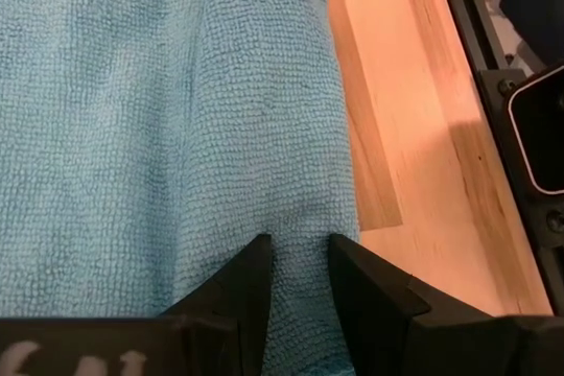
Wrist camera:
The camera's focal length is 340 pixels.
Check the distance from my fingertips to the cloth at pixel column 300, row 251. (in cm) 0.4
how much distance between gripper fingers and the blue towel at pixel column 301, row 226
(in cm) 0.9
